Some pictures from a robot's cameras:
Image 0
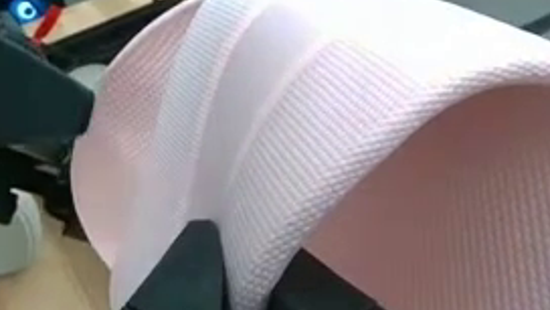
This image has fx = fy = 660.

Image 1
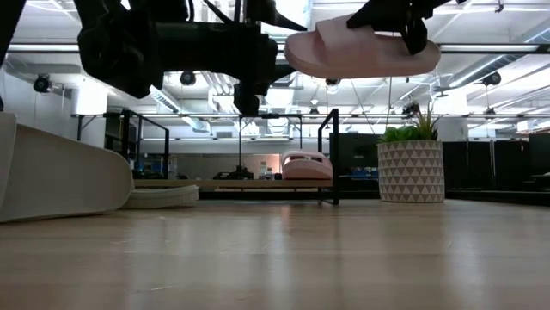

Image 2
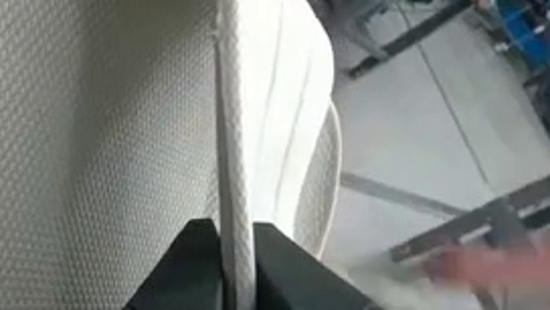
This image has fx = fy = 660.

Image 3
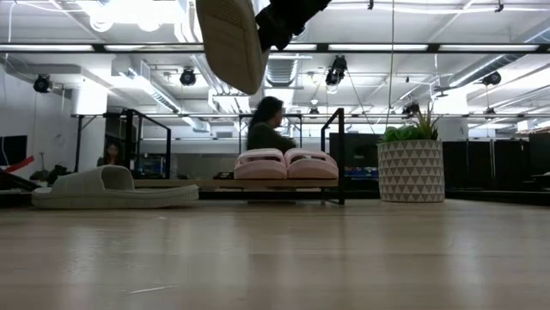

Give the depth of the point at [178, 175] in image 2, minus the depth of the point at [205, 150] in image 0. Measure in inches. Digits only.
2.2

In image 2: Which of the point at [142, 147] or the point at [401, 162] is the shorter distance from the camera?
point at [142, 147]

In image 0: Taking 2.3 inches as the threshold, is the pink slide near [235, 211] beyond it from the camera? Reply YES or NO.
YES

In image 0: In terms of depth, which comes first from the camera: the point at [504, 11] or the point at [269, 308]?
point at [269, 308]

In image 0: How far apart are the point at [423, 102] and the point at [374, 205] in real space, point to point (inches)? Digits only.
2.4

